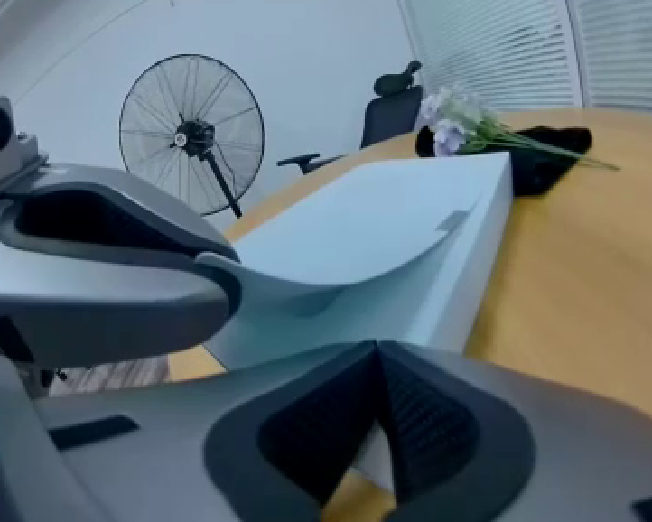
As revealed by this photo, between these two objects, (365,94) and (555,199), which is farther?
(365,94)

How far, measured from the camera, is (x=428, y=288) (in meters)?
0.144

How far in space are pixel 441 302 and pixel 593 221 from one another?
0.200 m

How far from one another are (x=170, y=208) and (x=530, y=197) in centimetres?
33.6

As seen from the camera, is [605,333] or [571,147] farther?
[571,147]

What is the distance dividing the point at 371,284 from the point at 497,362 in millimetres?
91

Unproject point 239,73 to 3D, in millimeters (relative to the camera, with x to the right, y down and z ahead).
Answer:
(-605, -1153, 1470)

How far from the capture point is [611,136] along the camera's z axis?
27.2 centimetres

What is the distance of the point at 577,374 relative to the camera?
0.359ft

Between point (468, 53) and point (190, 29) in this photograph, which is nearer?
point (468, 53)

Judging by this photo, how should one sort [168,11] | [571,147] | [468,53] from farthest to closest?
[168,11] > [468,53] > [571,147]

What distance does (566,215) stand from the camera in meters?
0.202

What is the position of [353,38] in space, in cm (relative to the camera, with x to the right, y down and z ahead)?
(11.1, -134.0, 130.5)

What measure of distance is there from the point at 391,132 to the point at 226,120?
0.803 meters

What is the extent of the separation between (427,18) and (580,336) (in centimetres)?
156.8

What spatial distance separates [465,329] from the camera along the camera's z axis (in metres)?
0.158

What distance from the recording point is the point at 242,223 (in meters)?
0.628

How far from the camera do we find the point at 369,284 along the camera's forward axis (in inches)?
6.35

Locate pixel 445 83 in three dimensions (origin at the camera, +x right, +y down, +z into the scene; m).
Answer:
(0.601, -0.918, 1.121)

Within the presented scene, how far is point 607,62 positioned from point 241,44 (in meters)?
1.869

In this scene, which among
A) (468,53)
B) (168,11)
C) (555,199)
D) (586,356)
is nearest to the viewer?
(586,356)

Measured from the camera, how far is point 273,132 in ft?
5.426

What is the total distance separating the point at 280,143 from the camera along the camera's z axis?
1.686 metres
